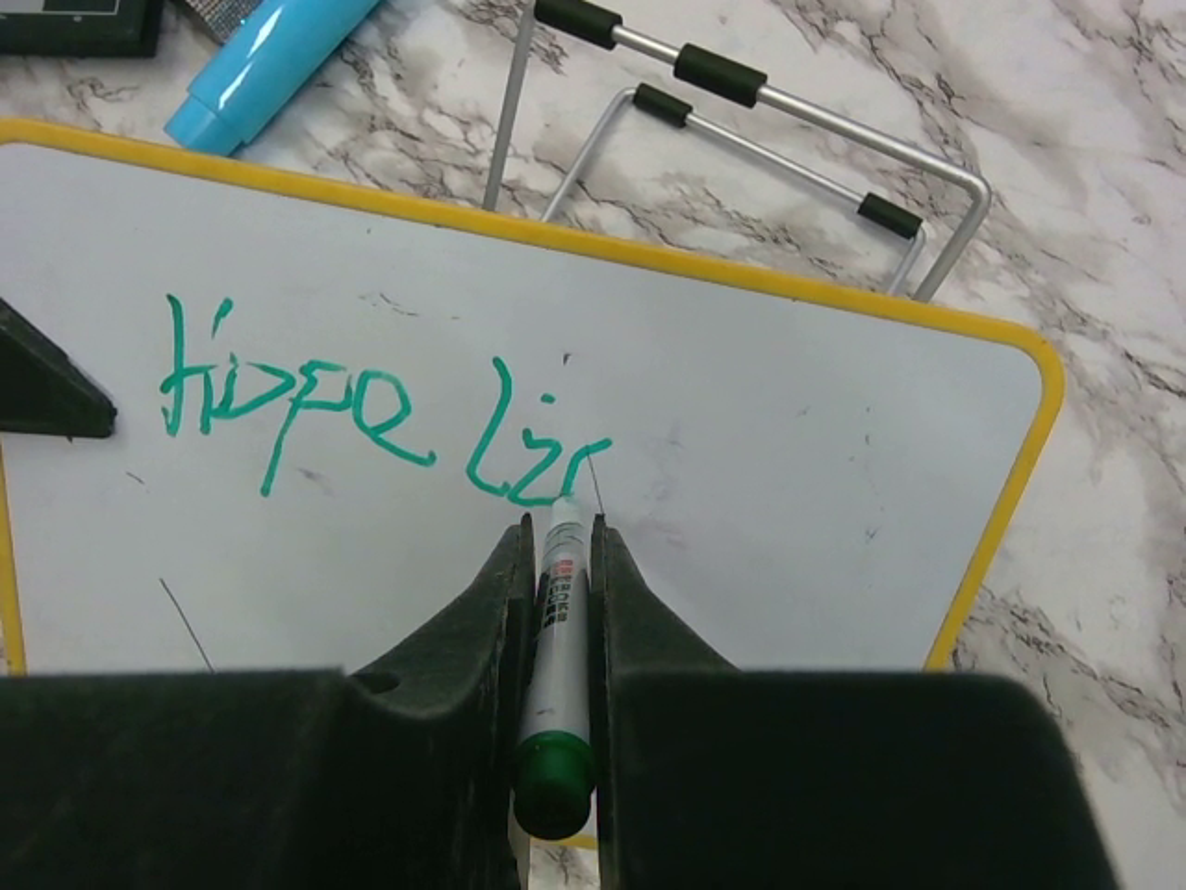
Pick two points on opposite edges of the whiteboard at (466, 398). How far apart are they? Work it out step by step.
True size ≈ 25.9 cm
Endpoints: (112, 398), (1059, 398)
Size in pixels = 1059 − 112 = 947 px
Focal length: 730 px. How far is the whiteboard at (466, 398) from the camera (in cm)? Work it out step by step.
Distance = focal length × true size ÷ size in pixels = 730 × 25.9 ÷ 947 = 20.0 cm
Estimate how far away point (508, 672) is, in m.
0.090
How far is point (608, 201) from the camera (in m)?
0.327
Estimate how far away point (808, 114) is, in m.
0.208
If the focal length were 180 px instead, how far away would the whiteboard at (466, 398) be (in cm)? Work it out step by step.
Distance = focal length × true size ÷ size in pixels = 180 × 25.9 ÷ 947 = 4.9 cm
